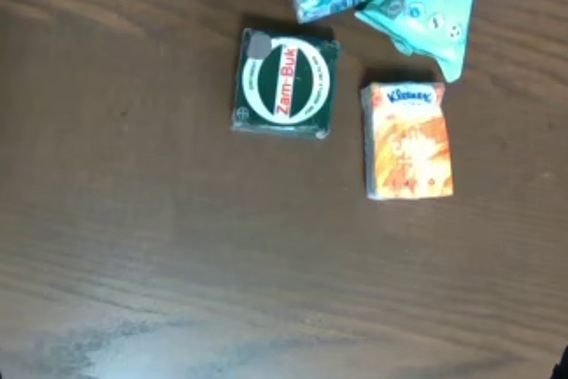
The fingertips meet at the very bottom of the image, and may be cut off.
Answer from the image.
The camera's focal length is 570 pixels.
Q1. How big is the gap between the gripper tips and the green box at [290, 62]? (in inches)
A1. 11.3 inches

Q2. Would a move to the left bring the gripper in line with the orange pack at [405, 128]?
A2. No

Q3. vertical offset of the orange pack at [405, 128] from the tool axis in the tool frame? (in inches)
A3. Down by 2.3 inches

